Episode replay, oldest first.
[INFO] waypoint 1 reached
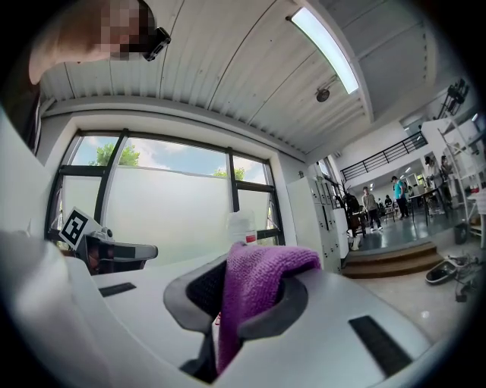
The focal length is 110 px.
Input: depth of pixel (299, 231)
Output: Somewhere near 1.70 m.
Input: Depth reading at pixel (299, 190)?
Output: Roughly 1.76 m.
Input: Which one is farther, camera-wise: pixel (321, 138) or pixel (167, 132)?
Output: Pixel (321, 138) sits farther back.
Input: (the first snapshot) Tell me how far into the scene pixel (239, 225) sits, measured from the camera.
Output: 0.95 m or so.
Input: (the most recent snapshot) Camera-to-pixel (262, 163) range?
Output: I'd say 2.45 m.
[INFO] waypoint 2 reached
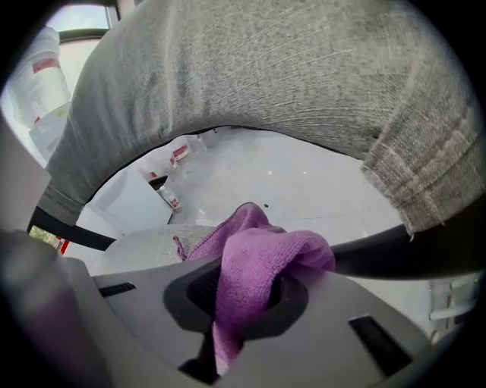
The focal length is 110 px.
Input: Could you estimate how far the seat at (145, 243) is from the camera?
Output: 0.15 m, roughly.
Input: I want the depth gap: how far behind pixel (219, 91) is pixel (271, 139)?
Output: 1.21 m more distance.
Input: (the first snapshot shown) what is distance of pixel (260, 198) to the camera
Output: I'd say 2.12 m.
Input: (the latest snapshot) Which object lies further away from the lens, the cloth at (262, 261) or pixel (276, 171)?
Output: That would be pixel (276, 171).
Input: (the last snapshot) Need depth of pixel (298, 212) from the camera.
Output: Approximately 0.62 m.
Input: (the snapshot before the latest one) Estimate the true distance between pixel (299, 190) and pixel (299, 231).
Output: Estimated: 0.66 m.
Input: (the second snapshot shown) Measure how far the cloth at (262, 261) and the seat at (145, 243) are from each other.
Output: That's roughly 0.19 m.
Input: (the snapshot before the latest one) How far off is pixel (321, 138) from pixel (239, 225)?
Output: It comes to 2.85 m.
